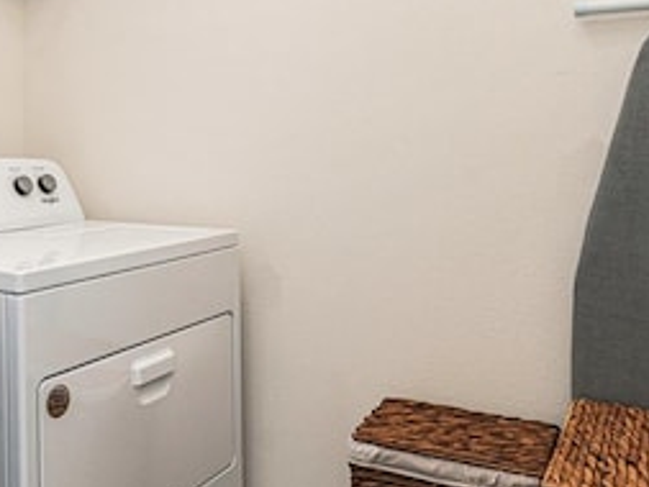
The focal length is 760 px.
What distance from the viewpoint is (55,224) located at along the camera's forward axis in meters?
1.95

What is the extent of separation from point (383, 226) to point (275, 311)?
36cm

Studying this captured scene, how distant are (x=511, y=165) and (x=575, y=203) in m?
0.14

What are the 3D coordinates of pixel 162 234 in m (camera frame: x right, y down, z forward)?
(-0.39, -0.02, 1.79)

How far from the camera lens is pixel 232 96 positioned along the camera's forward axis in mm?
1930

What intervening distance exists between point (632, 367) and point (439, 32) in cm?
76

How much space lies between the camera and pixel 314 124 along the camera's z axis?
1.85 meters

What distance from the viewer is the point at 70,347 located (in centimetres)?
132

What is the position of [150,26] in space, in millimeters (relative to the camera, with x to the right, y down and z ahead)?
(-481, -599, 2007)

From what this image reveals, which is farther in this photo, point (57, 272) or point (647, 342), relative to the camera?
point (647, 342)

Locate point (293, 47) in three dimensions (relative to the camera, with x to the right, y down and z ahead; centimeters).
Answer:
(-8, -48, 185)

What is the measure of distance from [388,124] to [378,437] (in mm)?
677

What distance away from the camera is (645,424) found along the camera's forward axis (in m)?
1.51

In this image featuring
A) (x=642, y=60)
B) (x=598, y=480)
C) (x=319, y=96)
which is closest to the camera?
(x=598, y=480)

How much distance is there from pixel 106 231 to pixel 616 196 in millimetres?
1103

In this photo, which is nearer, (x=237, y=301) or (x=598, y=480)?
(x=598, y=480)

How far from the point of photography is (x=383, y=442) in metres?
1.57

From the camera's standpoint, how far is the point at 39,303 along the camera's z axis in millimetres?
1243

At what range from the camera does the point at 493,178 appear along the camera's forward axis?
1721mm

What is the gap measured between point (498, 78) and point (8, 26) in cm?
142

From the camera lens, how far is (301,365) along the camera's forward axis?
1947mm

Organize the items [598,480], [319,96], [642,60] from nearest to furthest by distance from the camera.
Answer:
1. [598,480]
2. [642,60]
3. [319,96]

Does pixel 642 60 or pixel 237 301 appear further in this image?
pixel 237 301
